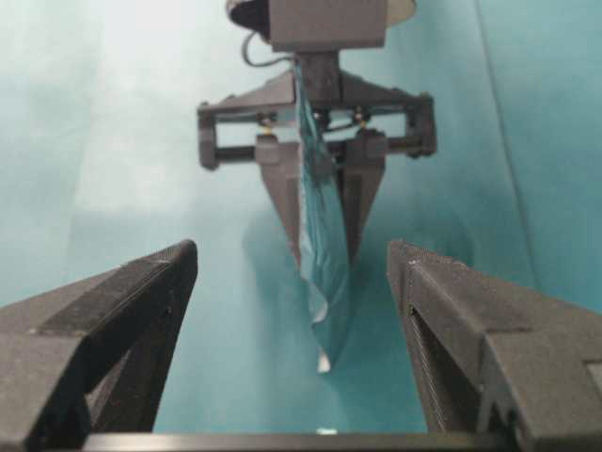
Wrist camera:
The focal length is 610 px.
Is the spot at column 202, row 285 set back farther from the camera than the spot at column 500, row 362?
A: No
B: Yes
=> B
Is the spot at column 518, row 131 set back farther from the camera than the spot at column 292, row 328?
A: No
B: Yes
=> B
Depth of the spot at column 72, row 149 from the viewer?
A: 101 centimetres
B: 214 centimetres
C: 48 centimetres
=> C
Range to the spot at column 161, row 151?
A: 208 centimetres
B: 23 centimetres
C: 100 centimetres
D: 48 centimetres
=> D
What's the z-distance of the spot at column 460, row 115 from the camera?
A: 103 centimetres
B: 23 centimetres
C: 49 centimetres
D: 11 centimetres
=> C
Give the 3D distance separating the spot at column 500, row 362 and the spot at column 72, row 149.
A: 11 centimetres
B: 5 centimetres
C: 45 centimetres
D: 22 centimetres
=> C
